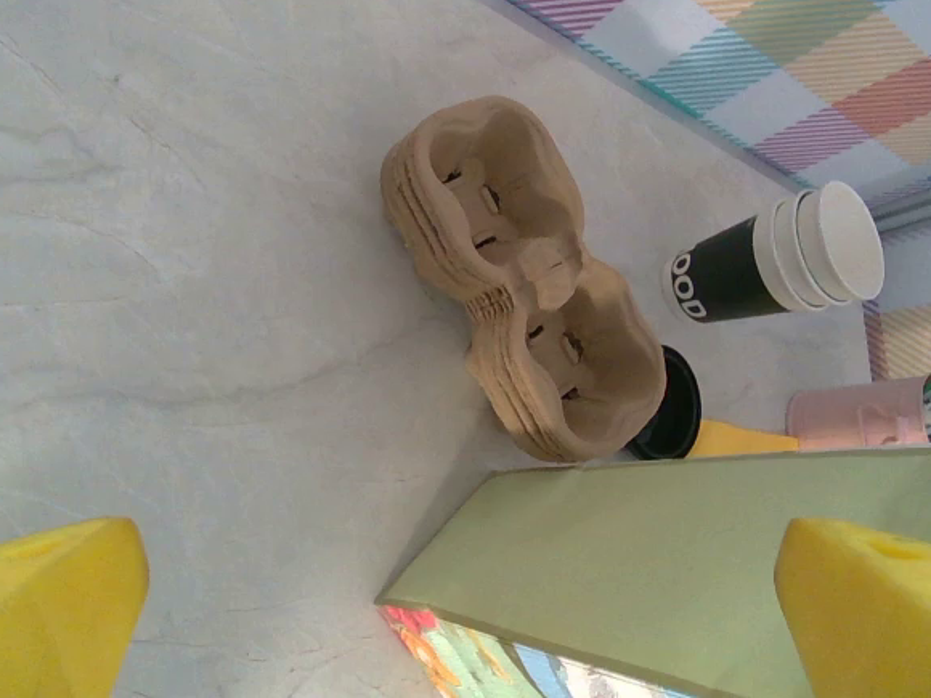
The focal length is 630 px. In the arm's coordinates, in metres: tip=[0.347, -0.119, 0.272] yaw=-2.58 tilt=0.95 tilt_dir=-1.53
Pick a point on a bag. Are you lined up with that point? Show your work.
Bag: pixel (674, 570)
Where the gripper would land, going straight down: (145, 540)
Offset right in the picture ≈ 0.141 m
Offset up in the picture ≈ -0.010 m
Picture right, in the arm's axes = (cos(yaw), sin(yaw)) = (cos(-2.58), sin(-2.58)) = (-0.846, -0.533)
Picture up, in the arm's axes = (-sin(yaw), cos(yaw)) = (0.533, -0.846)
Move = offset right × picture right + offset up × picture up = 0.141 × (-0.846, -0.533) + (-0.010) × (0.533, -0.846) = (-0.125, -0.067) m
New position = tip + move = (0.347, -0.119) + (-0.125, -0.067) = (0.222, -0.186) m
Length of the move = √((-0.125)² + (-0.067)²) = 0.142 m
Lined up (within 0.02 m)? 0.142 ≥ 0.02, so no
